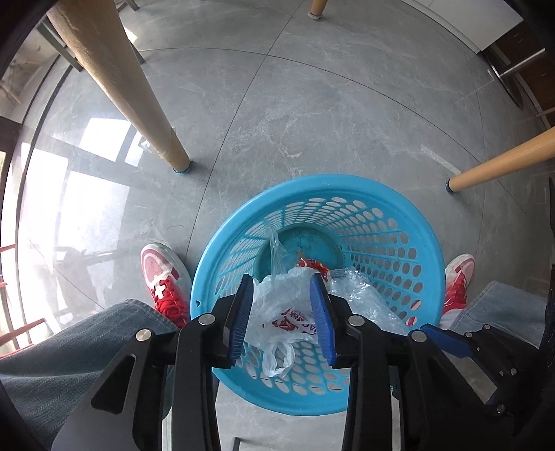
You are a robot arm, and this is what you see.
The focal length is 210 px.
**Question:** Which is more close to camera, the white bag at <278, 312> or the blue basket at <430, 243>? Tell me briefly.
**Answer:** The blue basket, I think.

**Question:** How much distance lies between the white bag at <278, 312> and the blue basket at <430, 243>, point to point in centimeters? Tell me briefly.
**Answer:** Around 17.4 cm, point to point.

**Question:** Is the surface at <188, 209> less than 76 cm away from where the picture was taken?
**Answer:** yes

